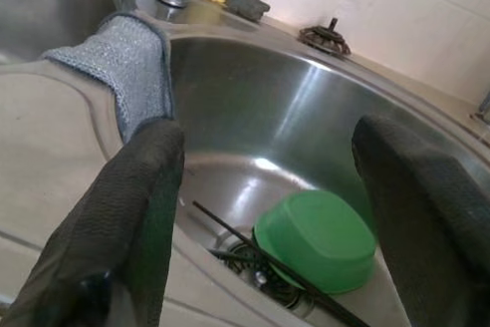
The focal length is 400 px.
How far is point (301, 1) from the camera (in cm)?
57.6
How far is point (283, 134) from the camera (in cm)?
54.5
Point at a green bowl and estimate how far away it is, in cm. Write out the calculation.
Location: (313, 231)
Edge pixels: (275, 205), (371, 272)
Span in the image = sqrt((371 - 275)^2 + (272 - 205)^2) = 117 px
Actual span ≈ 12.7 cm
Distance = focal length * actual span / span in the image = 400 * 12.7 / 117 = 43.4 cm
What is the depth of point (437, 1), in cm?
55.9
